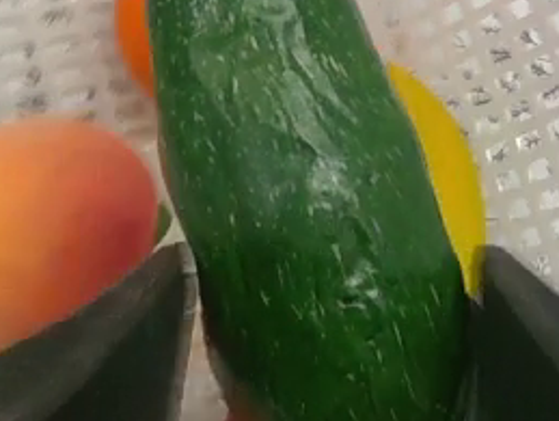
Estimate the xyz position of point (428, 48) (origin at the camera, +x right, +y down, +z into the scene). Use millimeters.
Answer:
(57, -62, 319)

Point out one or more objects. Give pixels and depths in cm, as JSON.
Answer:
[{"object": "green cucumber", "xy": [307, 257], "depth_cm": 13.0}]

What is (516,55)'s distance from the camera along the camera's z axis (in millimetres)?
284

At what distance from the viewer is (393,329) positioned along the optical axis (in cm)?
12.9

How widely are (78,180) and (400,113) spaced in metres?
0.110

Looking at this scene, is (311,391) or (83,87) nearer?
(311,391)

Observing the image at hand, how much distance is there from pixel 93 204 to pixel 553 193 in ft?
0.504

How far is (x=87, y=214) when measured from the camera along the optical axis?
22.4 cm

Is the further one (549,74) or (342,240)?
(549,74)

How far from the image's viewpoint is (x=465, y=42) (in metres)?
0.302

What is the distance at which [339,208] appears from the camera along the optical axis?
13.1 centimetres

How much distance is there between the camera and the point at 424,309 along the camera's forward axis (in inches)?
5.18

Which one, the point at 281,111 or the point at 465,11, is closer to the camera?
the point at 281,111

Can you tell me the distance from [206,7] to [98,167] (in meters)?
0.101

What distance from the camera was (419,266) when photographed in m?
0.133

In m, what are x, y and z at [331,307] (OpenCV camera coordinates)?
(0.008, 0.015, 0.129)

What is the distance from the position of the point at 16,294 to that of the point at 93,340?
0.120m

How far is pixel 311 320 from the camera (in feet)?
0.426
